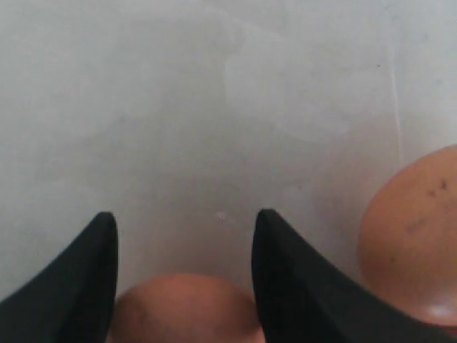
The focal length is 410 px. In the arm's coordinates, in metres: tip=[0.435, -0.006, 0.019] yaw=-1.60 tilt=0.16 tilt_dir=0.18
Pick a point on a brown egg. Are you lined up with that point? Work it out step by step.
Brown egg: pixel (180, 311)
Where the gripper would land: (187, 241)
Offset right in the image ≈ -0.001 m
Offset up in the image ≈ -0.007 m
Image right, in the arm's axes = (cos(yaw), sin(yaw)) = (cos(-1.60), sin(-1.60)) = (-0.029, -1.000)
Image up, in the arm's axes = (-sin(yaw), cos(yaw)) = (1.000, -0.029)
Move = offset right * image right + offset up * image up = -0.001 * (-0.029, -1.000) + (-0.007) * (1.000, -0.029) = (-0.007, 0.001) m
Target = tip + move = (0.435, -0.006) + (-0.007, 0.001) = (0.428, -0.005) m
Distance to move = sqrt((-0.007)^2 + 0.001^2) = 0.007 m
Lined up (within 0.02 m)? 0.007 < 0.02, so yes
